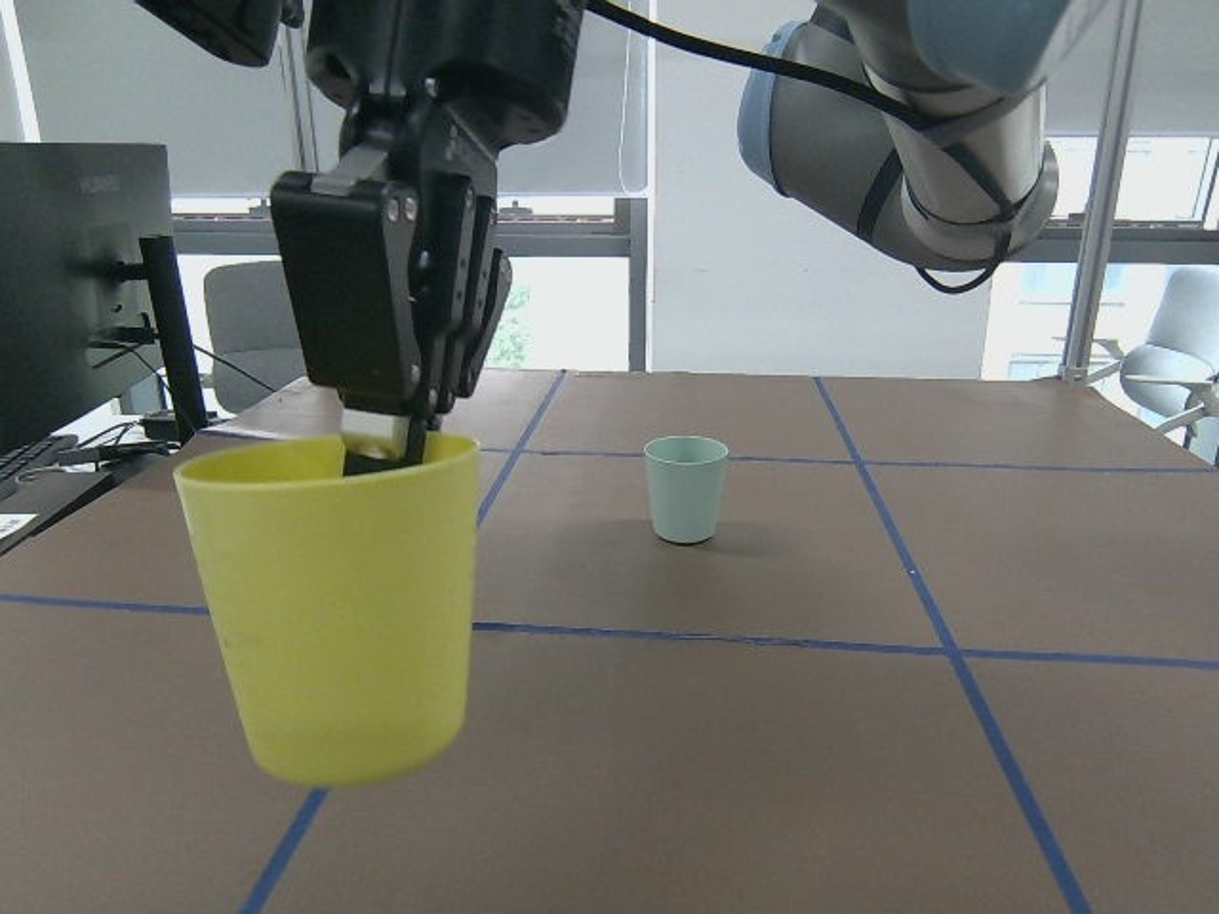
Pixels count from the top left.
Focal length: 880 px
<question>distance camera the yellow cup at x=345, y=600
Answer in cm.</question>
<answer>~24.6 cm</answer>
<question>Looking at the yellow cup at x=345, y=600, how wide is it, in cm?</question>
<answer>~7.6 cm</answer>
